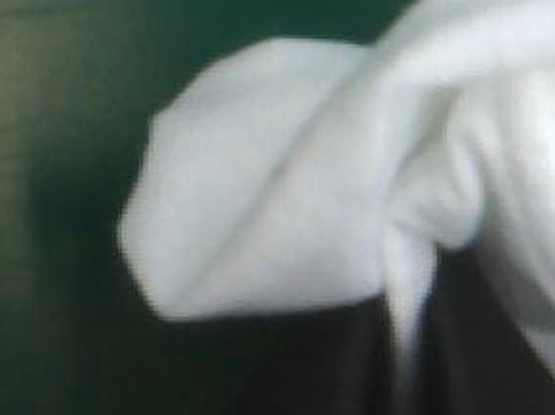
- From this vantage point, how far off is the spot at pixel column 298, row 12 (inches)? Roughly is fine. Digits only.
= 4
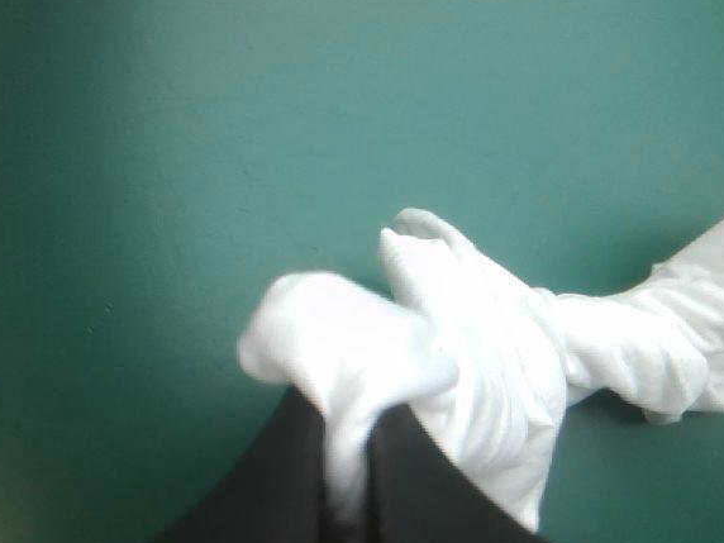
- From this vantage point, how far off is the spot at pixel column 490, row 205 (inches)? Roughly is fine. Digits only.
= 15
